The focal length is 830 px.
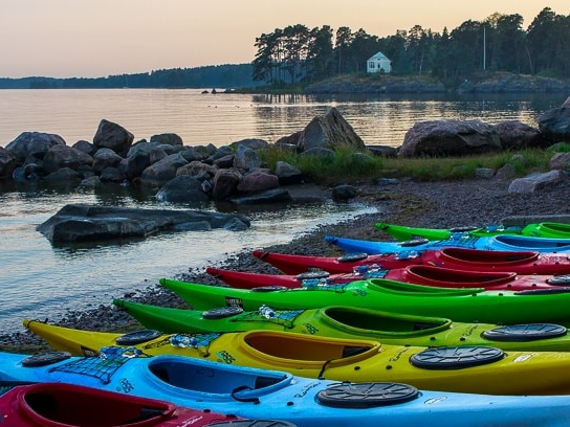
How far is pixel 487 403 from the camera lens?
4.34 metres

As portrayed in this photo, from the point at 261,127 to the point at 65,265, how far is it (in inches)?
1458

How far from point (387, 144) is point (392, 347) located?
2582 cm

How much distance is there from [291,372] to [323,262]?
14.9ft

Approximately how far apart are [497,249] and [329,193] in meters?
11.8

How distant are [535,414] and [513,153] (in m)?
20.0

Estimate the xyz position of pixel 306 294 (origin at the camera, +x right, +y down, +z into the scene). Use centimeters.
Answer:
(21, 77, 788)

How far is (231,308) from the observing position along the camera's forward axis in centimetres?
757

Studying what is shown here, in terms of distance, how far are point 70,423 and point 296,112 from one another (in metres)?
62.7

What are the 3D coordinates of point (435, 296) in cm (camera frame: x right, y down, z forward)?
(137, 76, 748)

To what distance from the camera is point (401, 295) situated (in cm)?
759

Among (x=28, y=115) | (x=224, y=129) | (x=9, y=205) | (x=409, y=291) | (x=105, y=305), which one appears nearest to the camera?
(x=409, y=291)

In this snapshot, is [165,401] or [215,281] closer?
[165,401]

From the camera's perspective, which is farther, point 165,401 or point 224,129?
point 224,129

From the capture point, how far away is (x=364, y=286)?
793cm

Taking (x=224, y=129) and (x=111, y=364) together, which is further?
(x=224, y=129)

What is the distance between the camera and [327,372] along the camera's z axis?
18.2 feet

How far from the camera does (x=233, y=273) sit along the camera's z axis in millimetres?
9942

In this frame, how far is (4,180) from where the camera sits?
92.0 ft

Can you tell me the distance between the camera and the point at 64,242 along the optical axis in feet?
53.2

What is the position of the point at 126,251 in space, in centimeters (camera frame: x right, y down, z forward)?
(-294, 71, 1534)

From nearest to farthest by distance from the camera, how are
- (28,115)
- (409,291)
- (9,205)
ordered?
(409,291)
(9,205)
(28,115)

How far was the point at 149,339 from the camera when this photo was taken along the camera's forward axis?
21.3 feet
